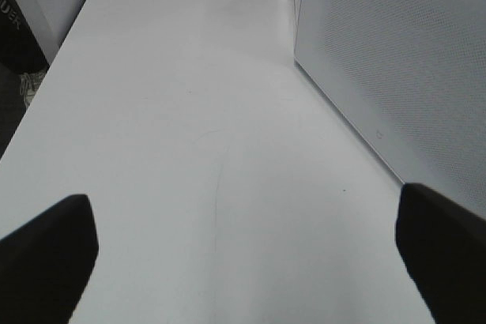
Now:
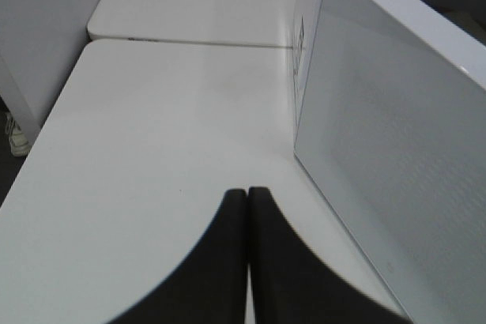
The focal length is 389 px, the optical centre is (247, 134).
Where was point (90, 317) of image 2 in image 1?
[114, 185]
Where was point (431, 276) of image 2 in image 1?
[413, 128]
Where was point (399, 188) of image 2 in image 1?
[385, 52]
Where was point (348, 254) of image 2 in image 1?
[342, 137]
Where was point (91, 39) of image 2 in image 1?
out of view
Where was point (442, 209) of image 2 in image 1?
[420, 56]
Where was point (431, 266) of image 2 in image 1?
[412, 119]
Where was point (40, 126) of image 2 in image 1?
[59, 47]
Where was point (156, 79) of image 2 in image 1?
[164, 6]
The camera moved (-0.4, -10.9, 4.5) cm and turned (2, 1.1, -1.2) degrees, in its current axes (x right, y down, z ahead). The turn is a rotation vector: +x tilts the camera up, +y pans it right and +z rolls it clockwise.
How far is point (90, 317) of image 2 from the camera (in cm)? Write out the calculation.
In image 1: (114, 185)
Lens distortion: small
Corrected for the turn = (114, 185) rotated by (-2, -1.1, 1.2) degrees = (104, 196)
Disparity in y = 196 - 317 = -121 px
Pixels from centre = 196 - 134 = 62 px
Depth = (focal length * move down - pixels from centre * move ahead) / disparity = (389 * (-10.9) - 62 * 4.5) / (-121) = (-4240.1 - 279) / (-121) = -4519.1 / (-121) = 37.3 cm
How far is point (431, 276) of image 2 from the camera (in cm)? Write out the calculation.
In image 1: (413, 128)
Lens distortion: small
Corrected for the turn = (413, 128) rotated by (-2, -1.1, 1.2) degrees = (404, 145)
Disparity in y = 145 - 276 = -131 px
Pixels from centre = 145 - 134 = 11 px
Depth = (focal length * move down - pixels from centre * move ahead) / disparity = (389 * (-10.9) - 11 * 4.5) / (-131) = (-4240.1 - 49.5) / (-131) = -4289.6 / (-131) = 32.7 cm
